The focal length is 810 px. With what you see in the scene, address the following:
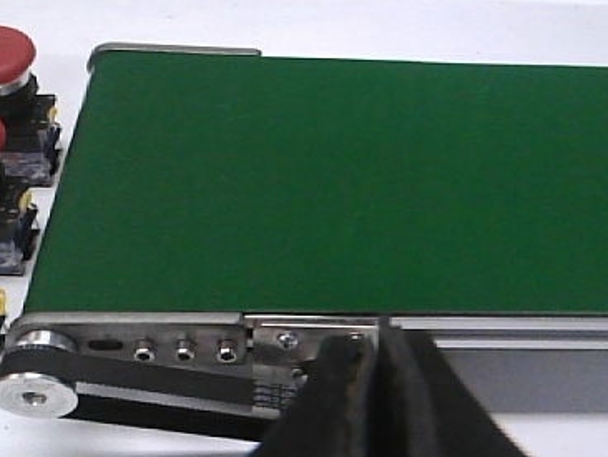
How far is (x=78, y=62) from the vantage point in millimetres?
488

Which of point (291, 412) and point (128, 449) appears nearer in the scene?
point (291, 412)

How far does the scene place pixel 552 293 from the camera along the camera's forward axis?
11.78 inches

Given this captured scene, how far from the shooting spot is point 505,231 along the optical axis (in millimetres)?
319

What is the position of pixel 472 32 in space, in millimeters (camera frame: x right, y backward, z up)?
(110, -524, 129)

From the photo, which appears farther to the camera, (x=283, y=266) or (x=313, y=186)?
(x=313, y=186)

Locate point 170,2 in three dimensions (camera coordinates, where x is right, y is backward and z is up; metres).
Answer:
(-0.086, -0.531, 0.146)

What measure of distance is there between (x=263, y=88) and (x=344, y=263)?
0.107 m

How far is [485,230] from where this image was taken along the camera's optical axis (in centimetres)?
32.0

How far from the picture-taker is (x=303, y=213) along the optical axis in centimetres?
32.5

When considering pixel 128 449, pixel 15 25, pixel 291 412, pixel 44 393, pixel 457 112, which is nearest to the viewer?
pixel 291 412

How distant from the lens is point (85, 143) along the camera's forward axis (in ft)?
1.146

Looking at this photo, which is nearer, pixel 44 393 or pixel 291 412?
pixel 291 412

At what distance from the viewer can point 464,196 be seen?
1.090 ft

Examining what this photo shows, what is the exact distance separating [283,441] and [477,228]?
0.806 feet

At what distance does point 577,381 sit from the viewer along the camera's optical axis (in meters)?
0.354

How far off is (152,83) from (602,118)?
8.14 inches

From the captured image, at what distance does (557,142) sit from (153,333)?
0.192 meters

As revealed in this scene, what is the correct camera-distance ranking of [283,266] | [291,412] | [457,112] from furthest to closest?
[457,112] > [283,266] > [291,412]

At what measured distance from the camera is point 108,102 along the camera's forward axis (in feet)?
1.200

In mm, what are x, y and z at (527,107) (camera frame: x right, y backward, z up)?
(104, -371, 56)

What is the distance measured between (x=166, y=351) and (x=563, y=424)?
6.64 inches

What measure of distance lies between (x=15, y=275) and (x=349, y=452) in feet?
1.092
